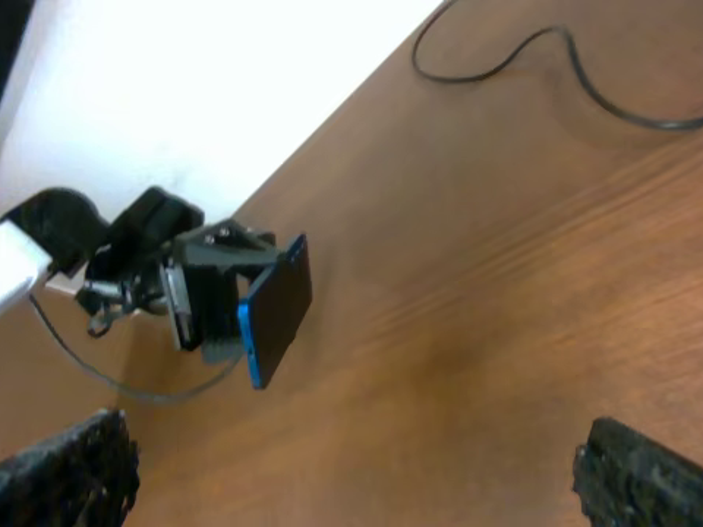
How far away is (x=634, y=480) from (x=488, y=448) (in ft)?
0.871

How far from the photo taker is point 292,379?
0.540 meters

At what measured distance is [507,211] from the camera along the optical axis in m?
0.389

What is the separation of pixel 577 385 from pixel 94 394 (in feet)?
3.351

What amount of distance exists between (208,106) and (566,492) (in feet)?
2.220

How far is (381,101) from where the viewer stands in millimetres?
630

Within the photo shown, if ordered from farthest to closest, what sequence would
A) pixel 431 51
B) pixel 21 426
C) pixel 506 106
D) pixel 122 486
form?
pixel 21 426 > pixel 431 51 > pixel 506 106 > pixel 122 486

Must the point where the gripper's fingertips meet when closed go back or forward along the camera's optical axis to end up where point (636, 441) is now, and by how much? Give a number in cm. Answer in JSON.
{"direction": "back", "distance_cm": 1.7}

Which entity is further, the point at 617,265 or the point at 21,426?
the point at 21,426

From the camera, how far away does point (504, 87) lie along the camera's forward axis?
453mm

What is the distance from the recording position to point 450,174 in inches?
18.29

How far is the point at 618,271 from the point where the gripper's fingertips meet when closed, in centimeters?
26.7

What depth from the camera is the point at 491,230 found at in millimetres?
395

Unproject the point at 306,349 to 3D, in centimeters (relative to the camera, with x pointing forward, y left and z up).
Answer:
(54.0, 5.0, -9.7)

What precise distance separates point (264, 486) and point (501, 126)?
17.06 inches

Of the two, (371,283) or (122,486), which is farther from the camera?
(371,283)

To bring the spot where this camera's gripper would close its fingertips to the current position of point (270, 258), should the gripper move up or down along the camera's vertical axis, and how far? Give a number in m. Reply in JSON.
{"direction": "up", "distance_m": 0.039}

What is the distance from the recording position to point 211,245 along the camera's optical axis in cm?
39.3

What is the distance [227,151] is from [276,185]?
9.6 cm

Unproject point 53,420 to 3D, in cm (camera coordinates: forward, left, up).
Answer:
(94.8, 59.1, -31.2)

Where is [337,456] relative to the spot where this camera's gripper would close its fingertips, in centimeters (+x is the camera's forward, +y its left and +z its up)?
(33.9, 1.4, -14.1)

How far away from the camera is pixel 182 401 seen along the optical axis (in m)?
0.758

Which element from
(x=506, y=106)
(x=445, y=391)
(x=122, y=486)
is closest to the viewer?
(x=122, y=486)

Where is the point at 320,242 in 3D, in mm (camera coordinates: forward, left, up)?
(611, 40, 27)

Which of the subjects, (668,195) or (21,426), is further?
(21,426)

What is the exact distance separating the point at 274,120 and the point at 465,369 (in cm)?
53.2

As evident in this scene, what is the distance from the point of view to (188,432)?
697mm
